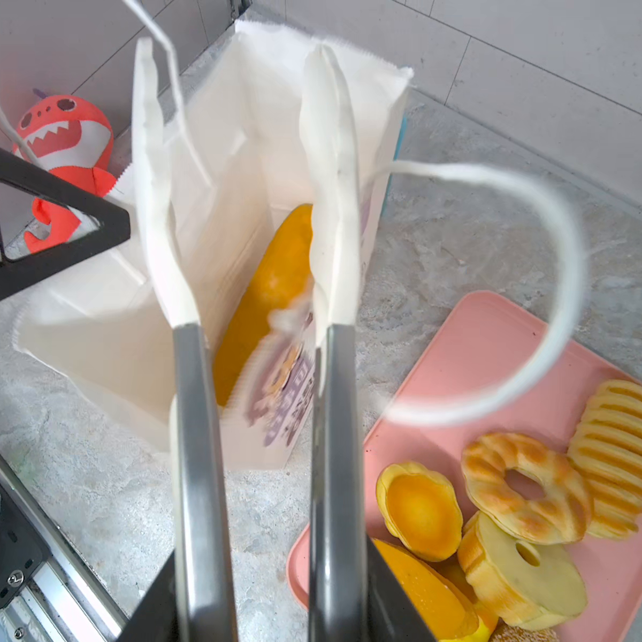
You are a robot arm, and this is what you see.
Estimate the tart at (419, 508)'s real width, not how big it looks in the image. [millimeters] Close to 69 millimeters.
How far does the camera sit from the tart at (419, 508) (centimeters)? The camera is 33 centimeters from the tart at (419, 508).
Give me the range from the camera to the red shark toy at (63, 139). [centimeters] Around 45 centimeters.
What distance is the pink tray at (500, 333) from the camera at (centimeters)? Its depth is about 41 centimeters.
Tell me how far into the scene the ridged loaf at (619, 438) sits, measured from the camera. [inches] Estimated at 13 inches.
